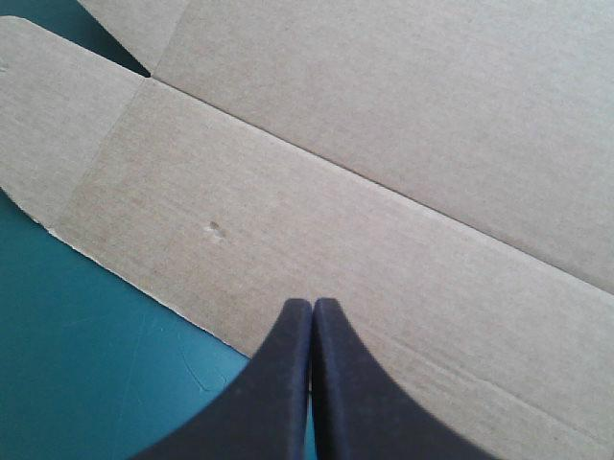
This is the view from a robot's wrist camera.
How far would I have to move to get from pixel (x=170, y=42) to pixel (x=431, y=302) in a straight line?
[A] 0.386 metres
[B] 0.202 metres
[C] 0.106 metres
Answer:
B
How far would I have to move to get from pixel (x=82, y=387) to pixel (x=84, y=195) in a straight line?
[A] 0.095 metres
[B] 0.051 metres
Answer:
A
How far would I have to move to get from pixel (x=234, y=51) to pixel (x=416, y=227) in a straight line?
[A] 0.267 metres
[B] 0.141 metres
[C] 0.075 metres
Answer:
B
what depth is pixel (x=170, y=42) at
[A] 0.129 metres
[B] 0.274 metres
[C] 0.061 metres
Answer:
B
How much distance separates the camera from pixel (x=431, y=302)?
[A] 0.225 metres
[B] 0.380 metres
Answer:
A
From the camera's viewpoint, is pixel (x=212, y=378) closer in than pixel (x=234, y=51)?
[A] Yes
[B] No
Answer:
A
